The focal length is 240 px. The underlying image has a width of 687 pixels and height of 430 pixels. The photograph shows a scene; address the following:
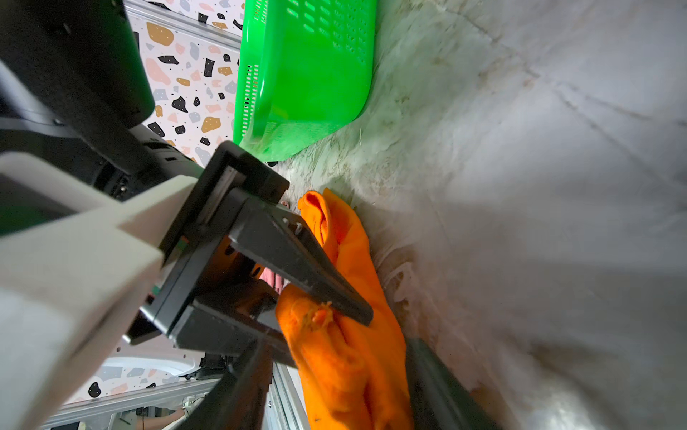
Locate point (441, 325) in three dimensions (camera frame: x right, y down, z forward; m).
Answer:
(0.057, 0.058, 0.134)

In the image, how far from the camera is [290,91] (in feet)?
0.57

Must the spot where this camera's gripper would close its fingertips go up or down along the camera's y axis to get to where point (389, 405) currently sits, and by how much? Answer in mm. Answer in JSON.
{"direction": "down", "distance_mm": 20}

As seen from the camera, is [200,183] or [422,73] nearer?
[200,183]

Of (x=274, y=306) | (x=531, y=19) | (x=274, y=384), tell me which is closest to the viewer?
(x=531, y=19)

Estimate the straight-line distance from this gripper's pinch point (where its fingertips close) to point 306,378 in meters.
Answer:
0.02

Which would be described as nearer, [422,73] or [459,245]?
[459,245]

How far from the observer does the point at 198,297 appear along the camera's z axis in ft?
0.35

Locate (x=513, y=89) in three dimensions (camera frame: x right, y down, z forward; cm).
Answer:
(7.9, -5.2, 10.8)

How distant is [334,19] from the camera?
0.18m

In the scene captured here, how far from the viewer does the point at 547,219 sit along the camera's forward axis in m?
0.09

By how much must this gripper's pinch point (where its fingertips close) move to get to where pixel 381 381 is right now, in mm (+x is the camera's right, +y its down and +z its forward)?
(17, 14, 4)

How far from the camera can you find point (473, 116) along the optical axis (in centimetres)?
12.5

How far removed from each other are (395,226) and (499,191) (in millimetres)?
74

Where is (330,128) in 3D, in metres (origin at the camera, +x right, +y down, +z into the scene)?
(-0.008, -0.081, 0.244)

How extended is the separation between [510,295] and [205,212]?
14.0 centimetres

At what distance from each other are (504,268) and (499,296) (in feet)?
0.04

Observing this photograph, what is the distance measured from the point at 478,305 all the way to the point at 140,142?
0.19m

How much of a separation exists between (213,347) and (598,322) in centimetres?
14.5

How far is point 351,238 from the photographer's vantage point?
186 millimetres

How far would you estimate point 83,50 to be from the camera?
0.10 meters

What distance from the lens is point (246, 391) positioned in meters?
0.07

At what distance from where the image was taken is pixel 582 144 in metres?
0.09

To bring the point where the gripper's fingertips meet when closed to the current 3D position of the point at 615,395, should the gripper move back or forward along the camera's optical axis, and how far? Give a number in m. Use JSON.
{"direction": "back", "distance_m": 0.021}

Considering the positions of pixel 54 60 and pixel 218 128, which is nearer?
pixel 54 60

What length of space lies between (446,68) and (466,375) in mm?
157

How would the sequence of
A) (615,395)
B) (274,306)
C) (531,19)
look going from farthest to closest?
(274,306) → (531,19) → (615,395)
